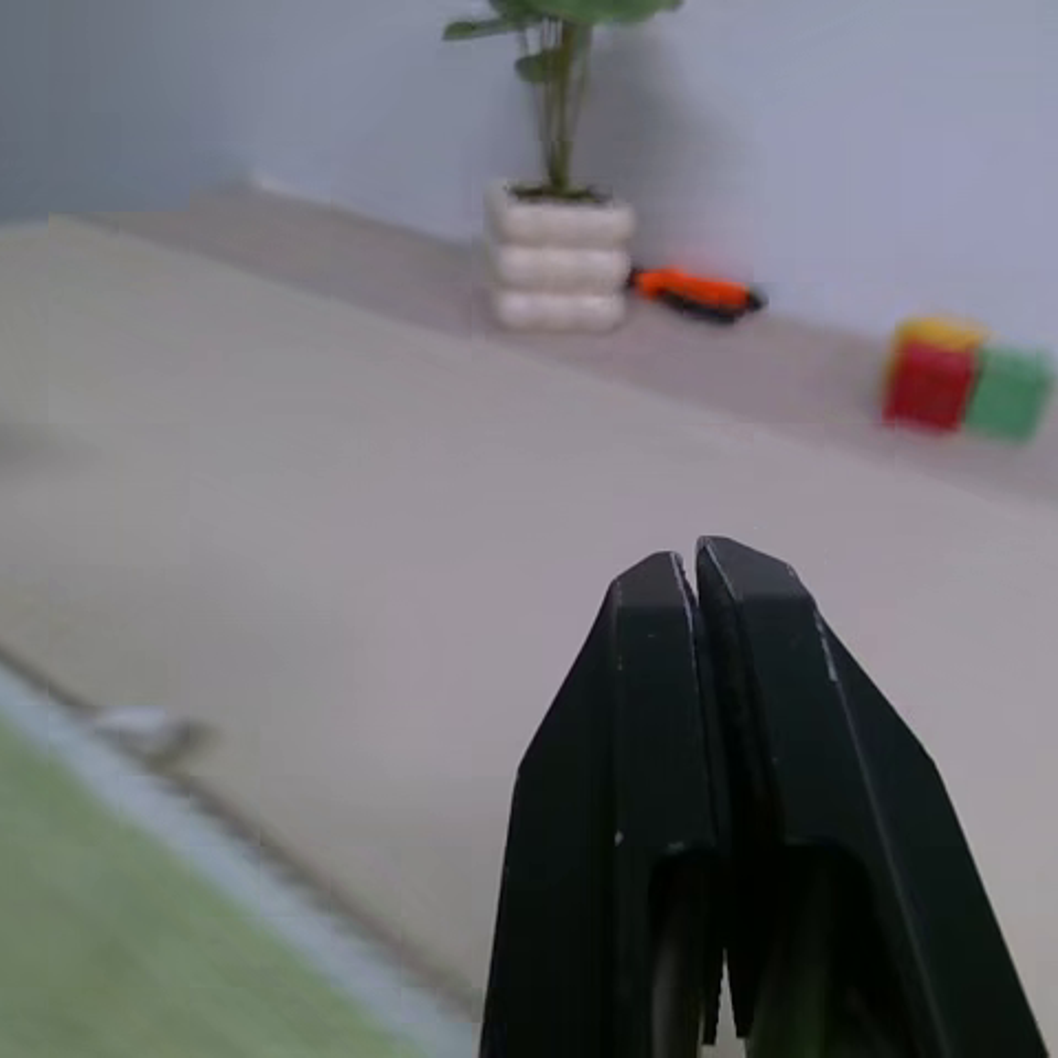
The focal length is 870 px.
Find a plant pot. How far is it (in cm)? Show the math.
Location: (560, 263)
Endpoints: (488, 257), (629, 257)
Size in the image = 629 - 488 = 141 px
Real size ≈ 8.8 cm
Distance from the camera = focal length * real size / size in the image = 870 * 8.8 / 141 = 54.3 cm
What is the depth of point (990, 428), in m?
0.469
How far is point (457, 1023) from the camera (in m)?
0.176
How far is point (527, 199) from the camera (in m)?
0.537
